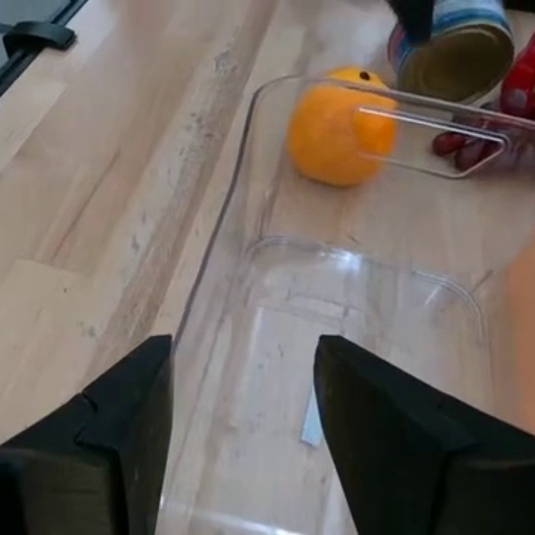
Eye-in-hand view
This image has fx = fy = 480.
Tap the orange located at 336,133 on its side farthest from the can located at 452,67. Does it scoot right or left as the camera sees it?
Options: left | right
right
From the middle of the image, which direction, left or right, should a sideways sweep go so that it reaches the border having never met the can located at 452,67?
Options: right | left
left
